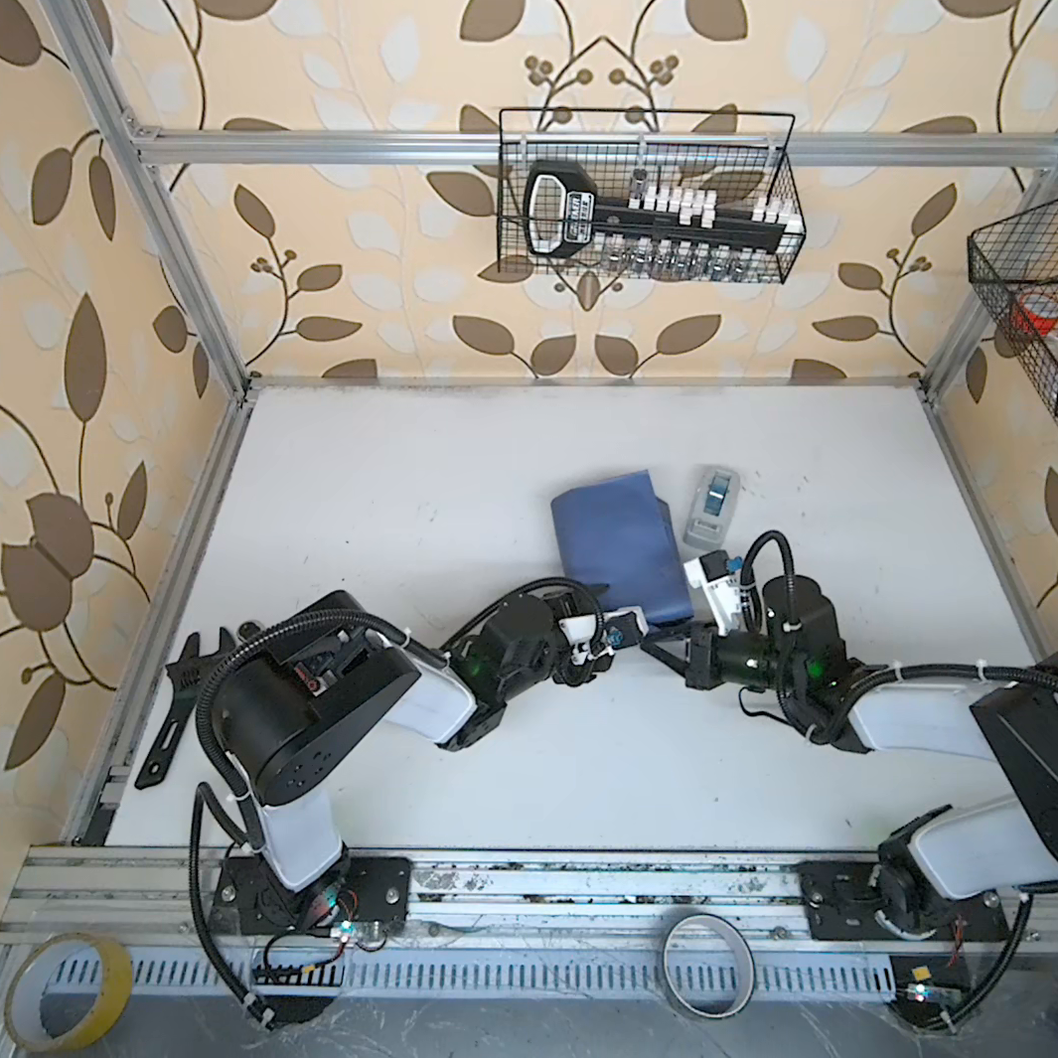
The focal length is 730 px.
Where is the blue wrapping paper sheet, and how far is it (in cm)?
(619, 536), 95.3 cm
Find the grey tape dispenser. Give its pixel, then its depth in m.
(715, 501), 1.020 m
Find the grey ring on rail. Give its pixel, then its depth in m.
(742, 982), 0.714 m
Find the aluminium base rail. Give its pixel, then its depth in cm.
(56, 896), 77.1 cm
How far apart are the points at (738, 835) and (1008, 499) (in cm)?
66.4
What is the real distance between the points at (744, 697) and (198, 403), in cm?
91.3
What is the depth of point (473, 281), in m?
1.107
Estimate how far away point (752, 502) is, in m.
1.082
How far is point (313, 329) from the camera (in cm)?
118.3
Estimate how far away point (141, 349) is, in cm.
99.9
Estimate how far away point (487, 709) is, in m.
0.699
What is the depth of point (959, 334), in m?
1.161
